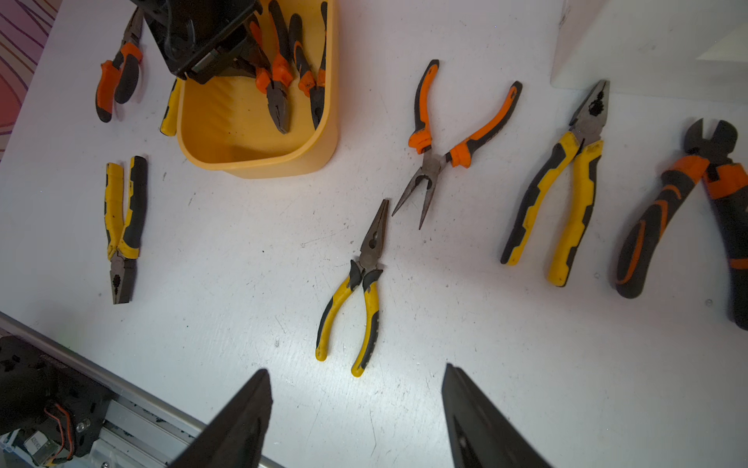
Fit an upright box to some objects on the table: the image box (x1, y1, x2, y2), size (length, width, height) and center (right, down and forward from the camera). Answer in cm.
1. yellow black pliers: [501, 80, 610, 287]; [18.0, 5.4, 1.9]; [17.6, -4.9, 24.9] cm

